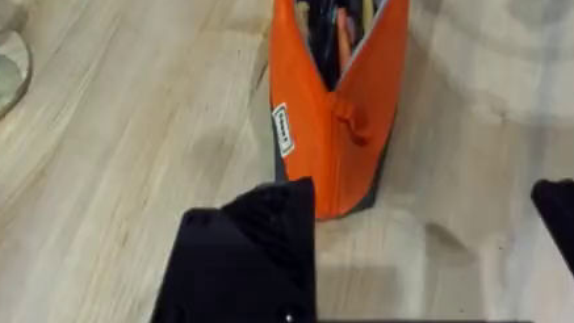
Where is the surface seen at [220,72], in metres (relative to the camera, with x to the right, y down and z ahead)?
(-0.057, -0.077, 0.417)

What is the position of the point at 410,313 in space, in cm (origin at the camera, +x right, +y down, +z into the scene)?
(9.2, 11.3, 35.2)

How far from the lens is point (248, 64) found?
1.375 feet

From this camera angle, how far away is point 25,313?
0.360 meters

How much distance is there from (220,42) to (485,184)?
257mm

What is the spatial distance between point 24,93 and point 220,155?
173mm

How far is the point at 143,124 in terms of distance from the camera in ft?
1.325

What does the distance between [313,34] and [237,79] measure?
3.03 inches

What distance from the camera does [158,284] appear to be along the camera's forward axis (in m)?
0.363

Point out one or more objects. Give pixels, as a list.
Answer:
- bag (336,70)

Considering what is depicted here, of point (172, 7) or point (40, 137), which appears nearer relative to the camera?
point (40, 137)

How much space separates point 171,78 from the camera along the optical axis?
41.6cm

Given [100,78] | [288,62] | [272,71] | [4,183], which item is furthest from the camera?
[100,78]

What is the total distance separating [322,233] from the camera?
0.372 meters

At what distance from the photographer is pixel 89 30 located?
432 mm

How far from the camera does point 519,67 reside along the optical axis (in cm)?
41.4

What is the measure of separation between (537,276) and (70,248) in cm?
35.7
